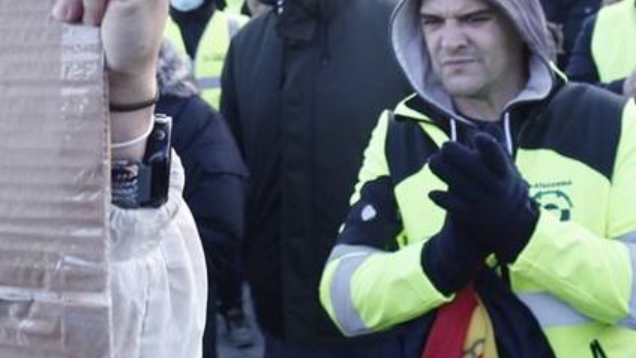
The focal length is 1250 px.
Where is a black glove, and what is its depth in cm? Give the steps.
Pixel: (486, 195)
Edges: (450, 143), (522, 250)
Span in pixels = sqrt((522 - 450)**2 + (250 - 143)**2) = 129 px
Real span ~ 19.6 cm
Distance = focal length * real span / span in pixels = 1250 * 19.6 / 129 = 189.9 cm
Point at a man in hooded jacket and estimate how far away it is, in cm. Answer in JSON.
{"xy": [306, 170], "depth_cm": 281.3}
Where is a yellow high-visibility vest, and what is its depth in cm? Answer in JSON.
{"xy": [557, 259], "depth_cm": 189.9}
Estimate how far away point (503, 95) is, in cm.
215.2
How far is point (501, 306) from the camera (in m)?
1.967
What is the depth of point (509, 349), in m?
1.936
